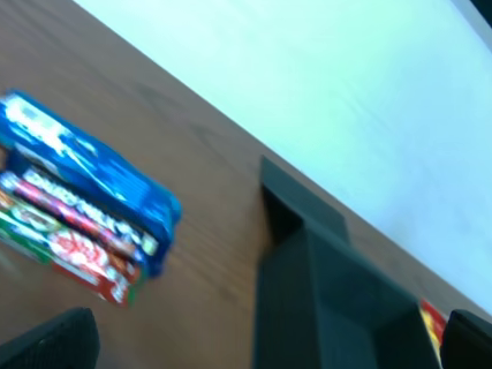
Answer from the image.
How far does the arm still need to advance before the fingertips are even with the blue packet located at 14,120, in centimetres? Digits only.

19.8

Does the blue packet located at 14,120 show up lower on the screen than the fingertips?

no

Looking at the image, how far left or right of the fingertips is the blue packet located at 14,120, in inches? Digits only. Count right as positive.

-7.3

